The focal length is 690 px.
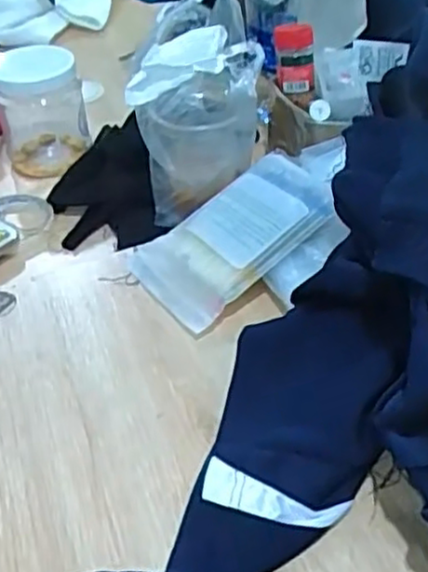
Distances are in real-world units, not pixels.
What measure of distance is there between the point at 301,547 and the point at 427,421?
4.19 inches

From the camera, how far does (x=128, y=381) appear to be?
1.723ft

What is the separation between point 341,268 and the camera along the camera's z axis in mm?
479

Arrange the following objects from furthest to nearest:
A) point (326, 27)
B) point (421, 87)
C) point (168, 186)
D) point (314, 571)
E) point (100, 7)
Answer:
point (100, 7) > point (326, 27) > point (168, 186) > point (421, 87) > point (314, 571)

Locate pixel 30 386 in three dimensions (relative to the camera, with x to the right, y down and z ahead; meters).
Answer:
(-0.135, 0.073, 0.526)

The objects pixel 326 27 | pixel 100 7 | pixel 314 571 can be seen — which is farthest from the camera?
pixel 100 7

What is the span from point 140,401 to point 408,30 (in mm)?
340

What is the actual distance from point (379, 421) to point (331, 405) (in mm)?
34

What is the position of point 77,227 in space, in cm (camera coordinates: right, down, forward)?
(-14.0, -6.1, 71.9)

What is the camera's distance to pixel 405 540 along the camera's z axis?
42.8cm

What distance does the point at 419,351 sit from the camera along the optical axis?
1.300ft

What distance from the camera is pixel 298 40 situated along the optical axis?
0.699 meters

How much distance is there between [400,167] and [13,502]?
32.7 centimetres

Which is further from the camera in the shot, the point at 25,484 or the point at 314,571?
the point at 25,484

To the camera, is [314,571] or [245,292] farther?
[245,292]

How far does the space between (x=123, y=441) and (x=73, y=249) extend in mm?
275

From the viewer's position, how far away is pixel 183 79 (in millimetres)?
589

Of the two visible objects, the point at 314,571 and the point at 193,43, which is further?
the point at 193,43

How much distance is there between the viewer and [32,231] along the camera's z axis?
27.92 inches

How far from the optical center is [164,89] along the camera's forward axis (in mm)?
600

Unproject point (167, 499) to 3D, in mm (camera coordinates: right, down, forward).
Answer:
(-28, 133, 452)

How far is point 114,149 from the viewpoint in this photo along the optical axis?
0.770 metres

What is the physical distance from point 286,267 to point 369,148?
0.448ft
